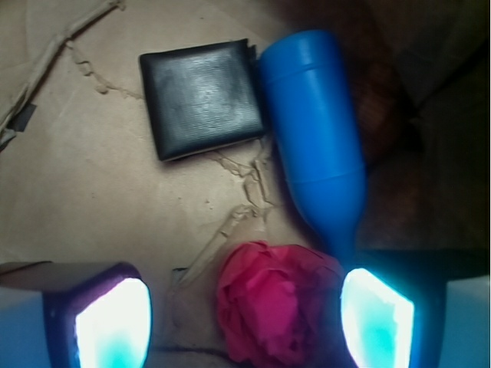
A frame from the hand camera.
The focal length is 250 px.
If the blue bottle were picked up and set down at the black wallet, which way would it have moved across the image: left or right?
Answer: left
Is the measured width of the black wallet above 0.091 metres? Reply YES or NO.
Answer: NO
